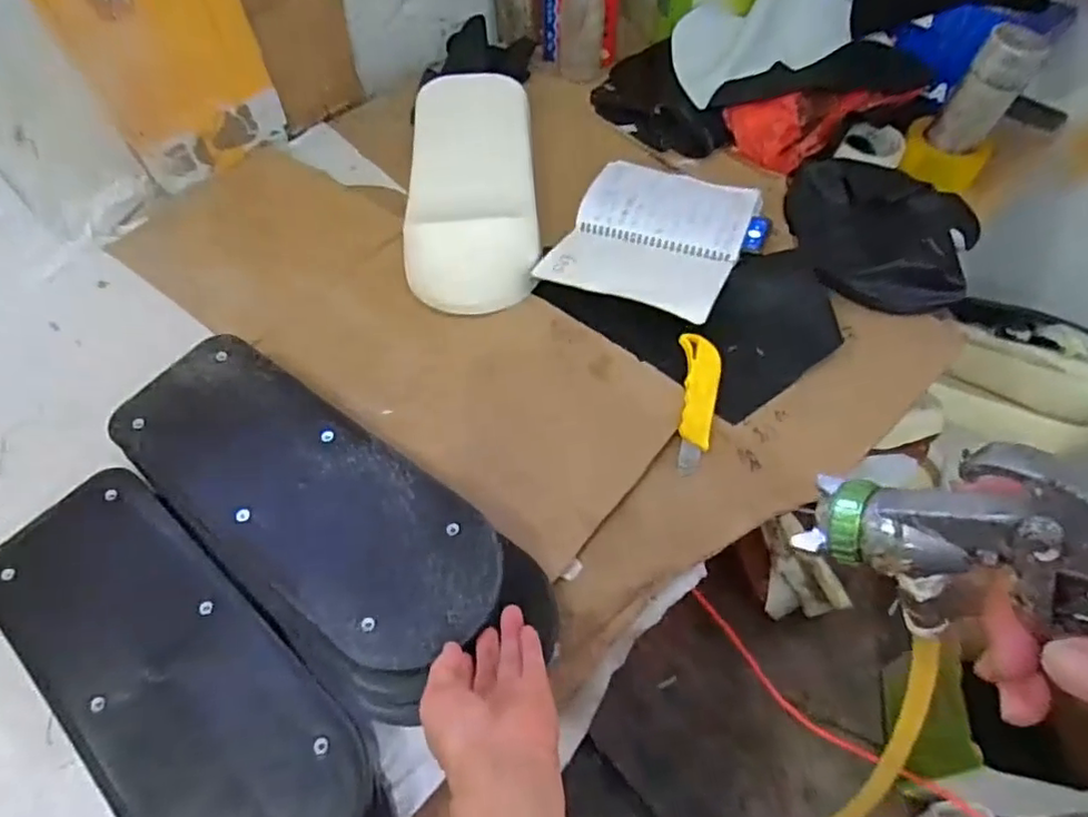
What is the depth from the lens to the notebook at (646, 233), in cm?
81.7
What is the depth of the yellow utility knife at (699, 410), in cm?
68.9
